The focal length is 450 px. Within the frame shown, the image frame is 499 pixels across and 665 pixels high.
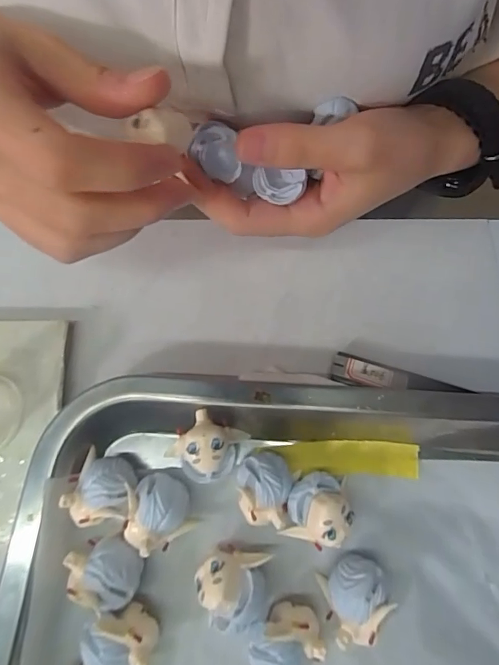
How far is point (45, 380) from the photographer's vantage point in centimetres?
22.6

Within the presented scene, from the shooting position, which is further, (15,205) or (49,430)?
(49,430)

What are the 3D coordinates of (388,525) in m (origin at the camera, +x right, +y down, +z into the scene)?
(0.063, 0.081, 0.211)

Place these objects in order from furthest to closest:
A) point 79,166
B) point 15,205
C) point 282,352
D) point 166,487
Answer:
1. point 282,352
2. point 166,487
3. point 15,205
4. point 79,166

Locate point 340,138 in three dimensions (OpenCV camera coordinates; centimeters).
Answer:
(3.8, -8.2, 17.0)

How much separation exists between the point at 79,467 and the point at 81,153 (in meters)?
0.143

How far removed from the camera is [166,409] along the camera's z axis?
22.9 cm

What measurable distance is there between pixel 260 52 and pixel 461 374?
180 millimetres

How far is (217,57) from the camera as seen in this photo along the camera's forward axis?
163 mm

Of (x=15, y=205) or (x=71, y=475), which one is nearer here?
(x=15, y=205)

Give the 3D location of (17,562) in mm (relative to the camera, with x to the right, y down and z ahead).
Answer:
(-89, 86, 199)

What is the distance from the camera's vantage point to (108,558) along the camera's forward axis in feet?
0.649

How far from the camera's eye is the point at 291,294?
0.242 metres

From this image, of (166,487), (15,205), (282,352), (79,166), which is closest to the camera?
(79,166)

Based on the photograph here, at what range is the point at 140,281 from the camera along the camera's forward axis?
246mm

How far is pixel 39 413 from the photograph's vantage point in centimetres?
22.2

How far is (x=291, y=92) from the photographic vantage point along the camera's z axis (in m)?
0.184

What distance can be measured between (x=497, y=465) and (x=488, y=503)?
1.7 cm

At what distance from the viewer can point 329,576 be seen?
0.668ft

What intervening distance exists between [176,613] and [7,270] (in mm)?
183

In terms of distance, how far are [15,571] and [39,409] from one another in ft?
0.205

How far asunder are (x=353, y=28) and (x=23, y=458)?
9.15 inches

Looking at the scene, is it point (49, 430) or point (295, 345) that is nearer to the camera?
point (49, 430)
